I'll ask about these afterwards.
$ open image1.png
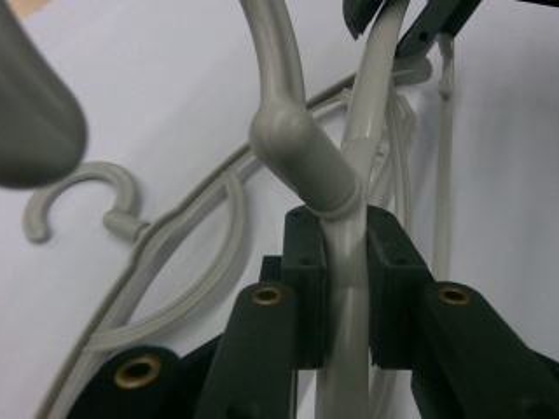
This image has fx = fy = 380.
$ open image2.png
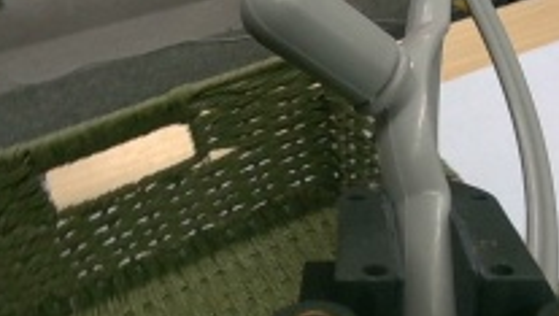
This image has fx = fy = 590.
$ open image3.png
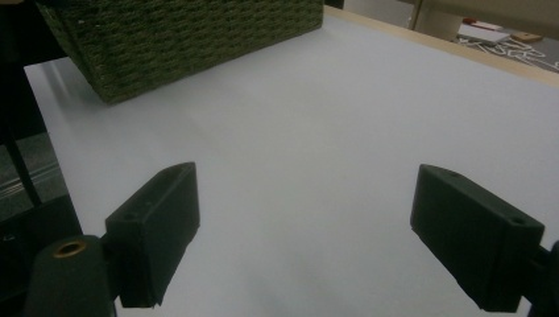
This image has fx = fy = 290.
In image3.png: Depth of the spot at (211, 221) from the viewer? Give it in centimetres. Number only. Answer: 22.6
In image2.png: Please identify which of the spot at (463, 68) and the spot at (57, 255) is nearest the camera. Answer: spot at (57, 255)
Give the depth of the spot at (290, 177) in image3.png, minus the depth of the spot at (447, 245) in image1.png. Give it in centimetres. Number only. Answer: 3.7
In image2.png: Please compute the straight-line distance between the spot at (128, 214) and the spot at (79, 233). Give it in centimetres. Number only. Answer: 2.8
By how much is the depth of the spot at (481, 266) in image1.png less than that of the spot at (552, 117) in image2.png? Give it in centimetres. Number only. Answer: 25.3
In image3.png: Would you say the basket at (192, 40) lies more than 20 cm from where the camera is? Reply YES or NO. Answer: YES
